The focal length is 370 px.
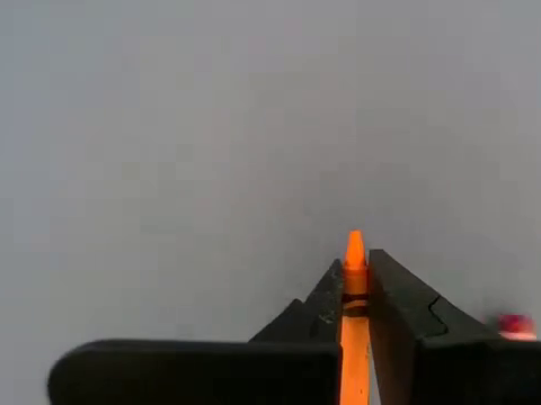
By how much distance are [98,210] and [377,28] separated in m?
0.110

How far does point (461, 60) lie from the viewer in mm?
115

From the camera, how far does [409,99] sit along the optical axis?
117 millimetres

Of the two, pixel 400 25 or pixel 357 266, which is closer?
pixel 357 266

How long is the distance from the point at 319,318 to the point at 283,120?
7.3 centimetres

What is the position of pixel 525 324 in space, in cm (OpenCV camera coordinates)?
(8.3, 4.0, 11.0)

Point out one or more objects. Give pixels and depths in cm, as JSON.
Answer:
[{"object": "orange crayon", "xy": [354, 309], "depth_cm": 8.5}]

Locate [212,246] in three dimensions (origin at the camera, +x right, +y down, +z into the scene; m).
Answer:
(-0.019, 0.015, 0.122)

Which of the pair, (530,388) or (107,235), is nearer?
(530,388)

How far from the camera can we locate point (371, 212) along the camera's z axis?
118mm

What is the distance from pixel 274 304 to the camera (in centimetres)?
12.1

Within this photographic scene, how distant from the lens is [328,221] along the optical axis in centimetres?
11.9

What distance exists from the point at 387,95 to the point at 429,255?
55mm

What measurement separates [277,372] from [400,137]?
100mm

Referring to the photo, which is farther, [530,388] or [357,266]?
[357,266]

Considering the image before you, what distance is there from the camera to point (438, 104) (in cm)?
11.6

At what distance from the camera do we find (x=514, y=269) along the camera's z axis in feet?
0.375

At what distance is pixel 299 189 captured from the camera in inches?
4.72
